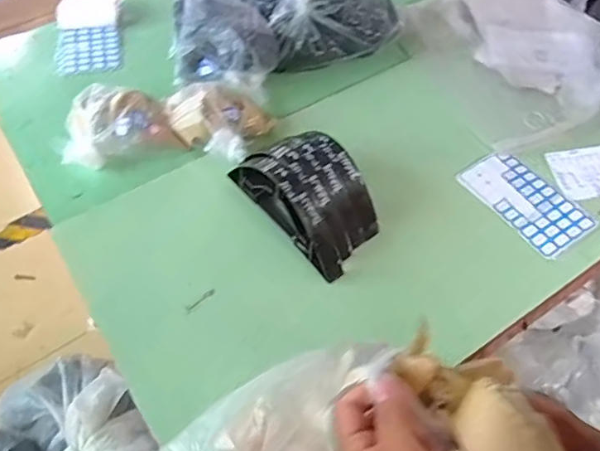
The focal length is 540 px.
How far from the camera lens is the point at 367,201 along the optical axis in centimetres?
83.4

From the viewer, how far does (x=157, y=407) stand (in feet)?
2.29

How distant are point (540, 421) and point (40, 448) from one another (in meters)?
1.29

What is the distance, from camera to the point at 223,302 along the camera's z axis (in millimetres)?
799

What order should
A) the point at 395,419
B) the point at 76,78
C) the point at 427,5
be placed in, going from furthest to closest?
the point at 427,5, the point at 76,78, the point at 395,419

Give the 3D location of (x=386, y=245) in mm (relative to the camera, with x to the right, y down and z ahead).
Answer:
(138, 32, 869)

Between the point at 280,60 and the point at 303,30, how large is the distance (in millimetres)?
80

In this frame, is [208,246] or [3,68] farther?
[3,68]

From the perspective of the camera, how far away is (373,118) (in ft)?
3.29

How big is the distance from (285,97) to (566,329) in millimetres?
683

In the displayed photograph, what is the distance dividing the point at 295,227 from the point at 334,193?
0.08 m

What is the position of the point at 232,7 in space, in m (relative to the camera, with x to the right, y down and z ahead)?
(-0.126, -0.400, 0.989)

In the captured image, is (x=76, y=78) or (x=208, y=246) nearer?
(x=208, y=246)

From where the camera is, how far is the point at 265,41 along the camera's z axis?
966 millimetres

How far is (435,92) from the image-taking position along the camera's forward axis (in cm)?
104.4

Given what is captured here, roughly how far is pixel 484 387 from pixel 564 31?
999mm

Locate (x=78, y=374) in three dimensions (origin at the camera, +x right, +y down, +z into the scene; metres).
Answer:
(-0.522, 0.349, 1.246)

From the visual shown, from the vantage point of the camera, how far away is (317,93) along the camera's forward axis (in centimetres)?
105.1

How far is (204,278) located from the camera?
2.630 feet

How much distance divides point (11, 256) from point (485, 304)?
141.2cm

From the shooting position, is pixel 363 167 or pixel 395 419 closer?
pixel 395 419

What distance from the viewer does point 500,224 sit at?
0.89 meters

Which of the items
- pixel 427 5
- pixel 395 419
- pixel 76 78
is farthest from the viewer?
pixel 427 5
